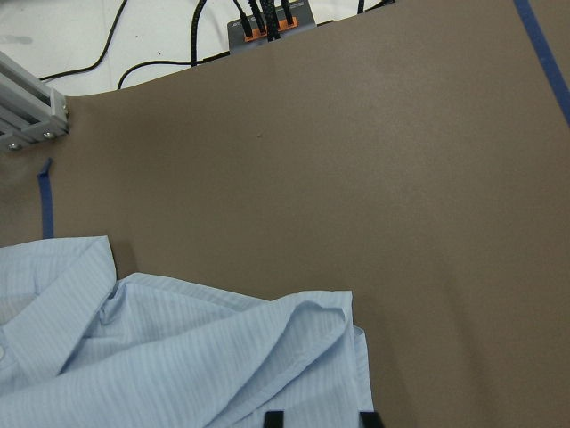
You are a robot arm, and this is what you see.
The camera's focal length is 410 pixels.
> Guess how far the connector box seen at [303, 15] is from the lens.
16.6 inches
> Let me know the depth of the fabric seen at [222, 366].
11.0 inches
> Where along the depth axis is point [17, 318], counting from the camera?
12.4 inches
> How far is point [504, 275] from me, looking through this camera?
10.4 inches
> depth from camera for point [446, 68]
12.2 inches
> depth from camera for point [232, 291]
11.6 inches
> Find the depth of point [521, 135].
11.3 inches
